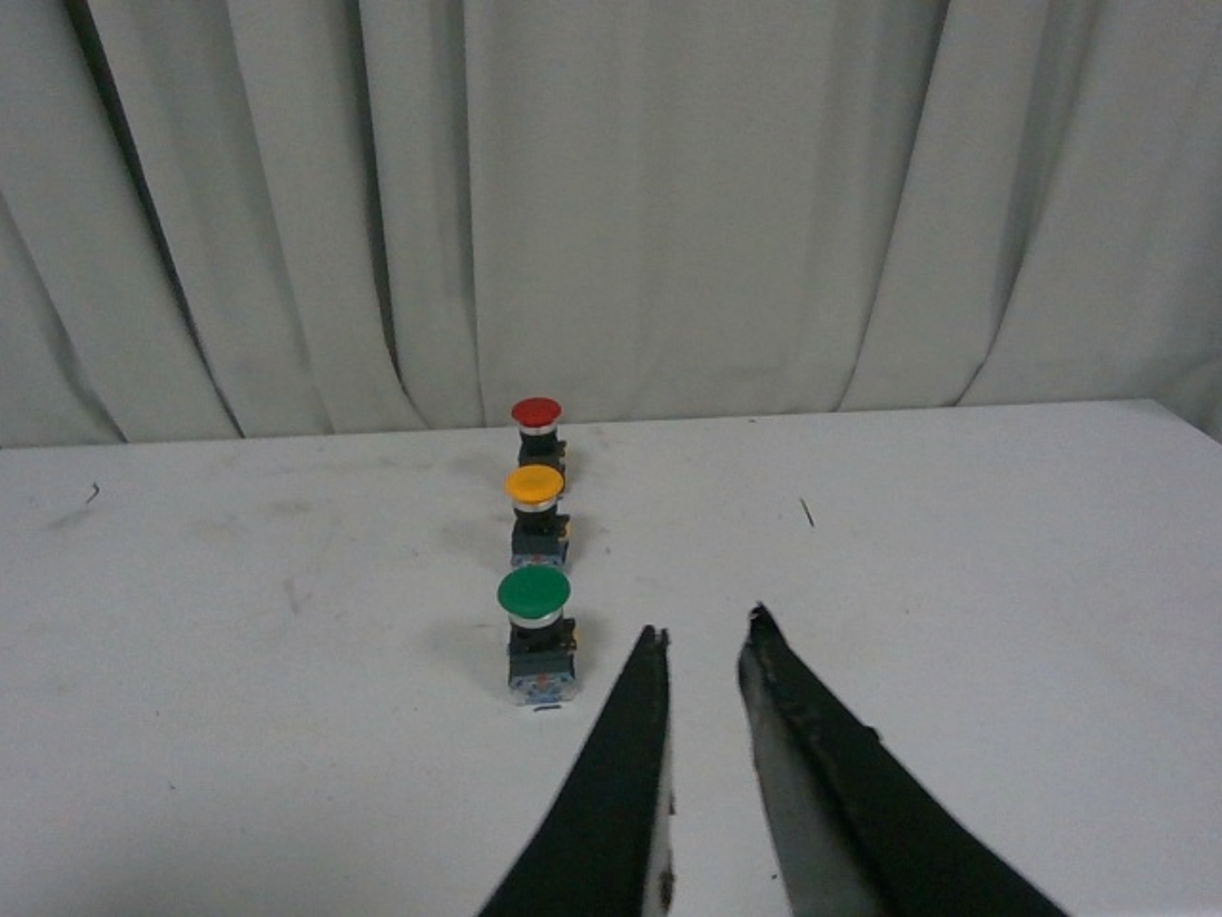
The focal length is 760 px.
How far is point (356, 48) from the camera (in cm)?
52.9
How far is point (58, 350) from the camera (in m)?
0.65
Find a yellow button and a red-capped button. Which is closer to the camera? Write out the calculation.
Yellow button: at (537, 482), depth ≈ 49.0 cm
Red-capped button: at (531, 411), depth ≈ 57.7 cm
Depths: 49.0 < 57.7
Answer: yellow button
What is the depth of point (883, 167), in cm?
58.6
